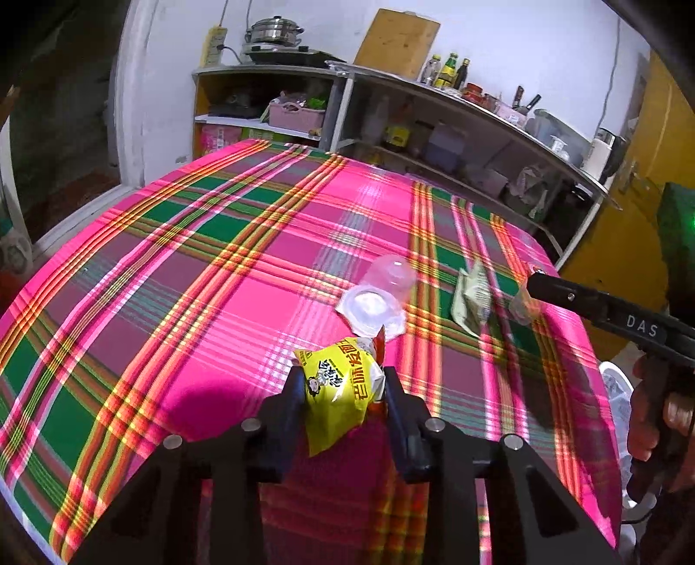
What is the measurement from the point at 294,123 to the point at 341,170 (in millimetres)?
678

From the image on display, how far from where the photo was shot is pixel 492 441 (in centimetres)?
6.7

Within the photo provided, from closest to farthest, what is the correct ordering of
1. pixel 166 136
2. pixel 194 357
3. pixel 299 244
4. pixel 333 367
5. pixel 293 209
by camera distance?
pixel 333 367 < pixel 194 357 < pixel 299 244 < pixel 293 209 < pixel 166 136

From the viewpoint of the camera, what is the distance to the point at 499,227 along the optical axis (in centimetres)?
37.1

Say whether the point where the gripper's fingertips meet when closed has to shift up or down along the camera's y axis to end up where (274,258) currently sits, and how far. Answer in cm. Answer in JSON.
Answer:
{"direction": "up", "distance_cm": 6.9}

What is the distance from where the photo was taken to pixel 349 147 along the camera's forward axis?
3.525 feet

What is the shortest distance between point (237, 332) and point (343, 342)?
6.7 centimetres

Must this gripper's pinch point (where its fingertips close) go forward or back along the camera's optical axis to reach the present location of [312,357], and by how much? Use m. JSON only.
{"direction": "back", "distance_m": 0.022}

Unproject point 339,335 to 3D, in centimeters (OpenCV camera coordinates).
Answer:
(-0.3, 1.9, 16.0)

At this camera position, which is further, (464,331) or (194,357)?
(464,331)

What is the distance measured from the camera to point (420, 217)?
1.009ft

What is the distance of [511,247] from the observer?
1.088 feet

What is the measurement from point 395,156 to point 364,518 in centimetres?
130.0

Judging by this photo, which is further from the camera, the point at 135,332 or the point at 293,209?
the point at 293,209

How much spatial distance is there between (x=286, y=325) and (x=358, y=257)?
0.092 metres

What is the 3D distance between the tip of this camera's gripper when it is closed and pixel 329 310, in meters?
0.052

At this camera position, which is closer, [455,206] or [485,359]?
[485,359]

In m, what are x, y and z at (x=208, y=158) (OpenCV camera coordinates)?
(-0.200, -0.214, 0.314)

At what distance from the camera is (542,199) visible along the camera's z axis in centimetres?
88.7

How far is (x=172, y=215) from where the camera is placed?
20.4 cm

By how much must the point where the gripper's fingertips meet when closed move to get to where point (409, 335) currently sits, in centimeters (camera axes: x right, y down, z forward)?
(4.3, -1.4, 4.2)

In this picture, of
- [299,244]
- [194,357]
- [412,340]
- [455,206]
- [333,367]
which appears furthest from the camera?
[455,206]

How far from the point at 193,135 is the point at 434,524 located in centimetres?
145.0

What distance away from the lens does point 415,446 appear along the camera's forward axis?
0.068 metres

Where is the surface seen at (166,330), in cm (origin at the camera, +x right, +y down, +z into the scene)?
(-10.4, 1.6, 13.0)

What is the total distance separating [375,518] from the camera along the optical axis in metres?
0.091

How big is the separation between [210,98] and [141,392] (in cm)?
136.7
